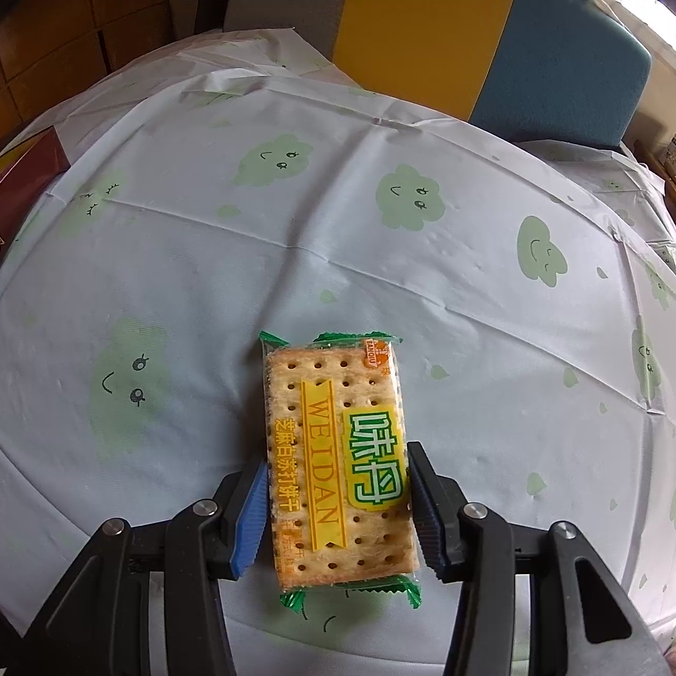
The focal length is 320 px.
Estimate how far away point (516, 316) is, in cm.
15.7
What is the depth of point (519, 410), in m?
0.138
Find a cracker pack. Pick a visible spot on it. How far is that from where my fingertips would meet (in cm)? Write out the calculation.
Where the fingertips would meet: at (342, 451), depth ≈ 12.9 cm
Cracker pack: at (342, 524), depth ≈ 9.3 cm
Ahead = object depth − fingertip depth = 9.3 − 12.9 = -3.6 cm
Right of the fingertips ≈ 0.0 cm
Down from the fingertips ≈ 1.5 cm
Straight-line distance = √(ahead² + right² + down²) = √((-3.6)² + 0.0² + 1.5²) = 3.9 cm
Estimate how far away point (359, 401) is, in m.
0.110
